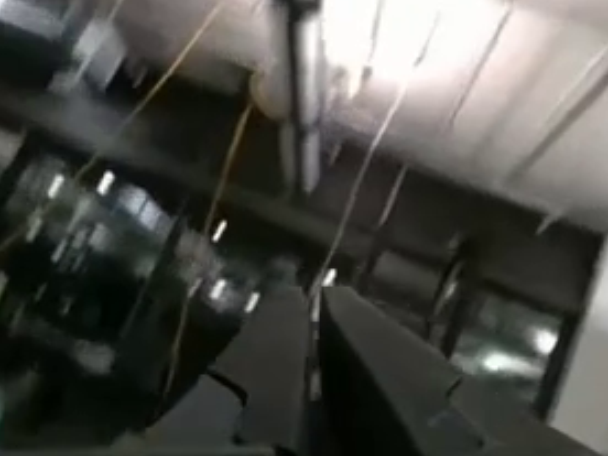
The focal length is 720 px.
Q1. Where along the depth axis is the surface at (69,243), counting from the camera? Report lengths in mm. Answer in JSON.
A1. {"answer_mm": 4916}

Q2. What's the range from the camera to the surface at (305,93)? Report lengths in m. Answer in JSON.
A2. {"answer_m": 3.456}

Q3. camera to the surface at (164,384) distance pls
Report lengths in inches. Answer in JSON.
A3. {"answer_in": 187.5}

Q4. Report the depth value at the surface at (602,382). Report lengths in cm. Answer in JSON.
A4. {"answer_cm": 496.8}

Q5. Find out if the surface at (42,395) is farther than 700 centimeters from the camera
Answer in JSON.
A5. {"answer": false}

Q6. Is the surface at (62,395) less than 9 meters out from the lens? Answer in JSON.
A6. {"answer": true}

